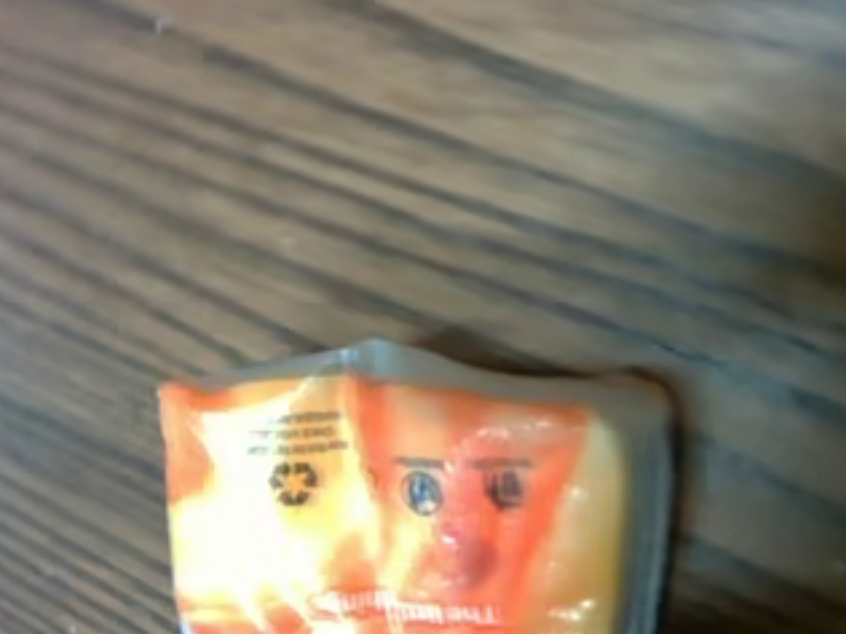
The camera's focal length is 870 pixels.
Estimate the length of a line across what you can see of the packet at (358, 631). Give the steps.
Real span: about 5.4 cm
Edge pixels: (185, 633), (650, 629)
Apparent span = sqrt((650 - 185)^2 + (633 - 629)^2) = 465 px
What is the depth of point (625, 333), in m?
0.097
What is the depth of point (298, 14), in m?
0.105
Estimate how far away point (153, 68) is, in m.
0.113
